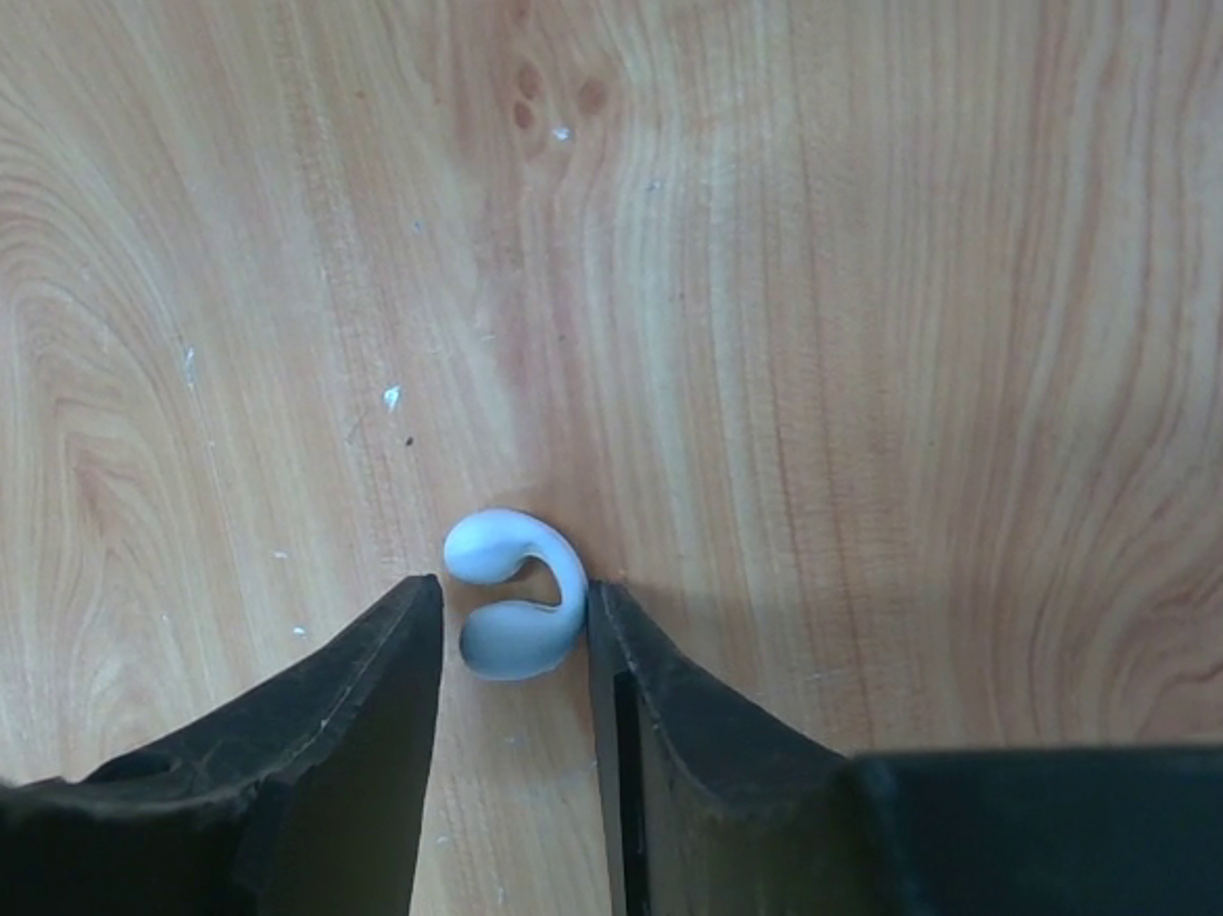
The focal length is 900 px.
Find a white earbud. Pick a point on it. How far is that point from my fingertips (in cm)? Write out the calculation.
Where the fingertips would meet: at (516, 604), depth ≈ 14.9 cm
White earbud: at (520, 635), depth ≈ 15.2 cm
Forward = object depth - fingertip depth = 15.2 - 14.9 = 0.3 cm
Right of the fingertips ≈ 0.1 cm
Down from the fingertips ≈ 0.6 cm
Distance = √(forward² + right² + down²) = √(0.3² + 0.1² + 0.6²) = 0.7 cm
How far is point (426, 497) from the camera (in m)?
0.156
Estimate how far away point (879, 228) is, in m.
0.134
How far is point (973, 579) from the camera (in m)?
0.138
